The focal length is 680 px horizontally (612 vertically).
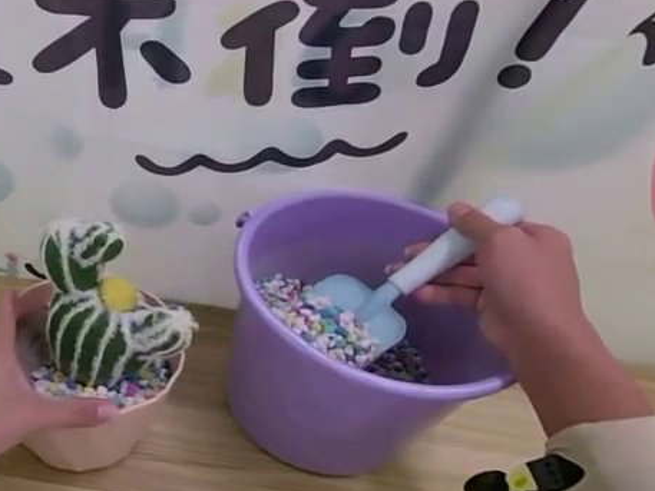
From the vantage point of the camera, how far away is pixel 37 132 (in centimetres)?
49.3

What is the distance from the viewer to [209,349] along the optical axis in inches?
25.12

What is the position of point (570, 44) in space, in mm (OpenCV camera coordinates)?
(148, -144, 508)

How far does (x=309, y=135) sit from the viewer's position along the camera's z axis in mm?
529

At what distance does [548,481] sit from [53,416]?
0.27 meters

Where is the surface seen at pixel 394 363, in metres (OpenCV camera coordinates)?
(0.052, 0.109, 0.627)

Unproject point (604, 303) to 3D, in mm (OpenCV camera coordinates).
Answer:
(229, 55, 712)

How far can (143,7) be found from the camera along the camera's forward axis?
422 millimetres

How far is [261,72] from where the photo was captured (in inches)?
18.75

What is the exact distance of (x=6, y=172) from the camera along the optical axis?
522 mm

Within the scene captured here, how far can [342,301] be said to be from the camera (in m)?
0.52

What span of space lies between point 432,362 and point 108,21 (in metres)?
0.41

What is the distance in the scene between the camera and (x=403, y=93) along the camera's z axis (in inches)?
20.23

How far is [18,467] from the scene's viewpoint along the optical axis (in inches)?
19.01
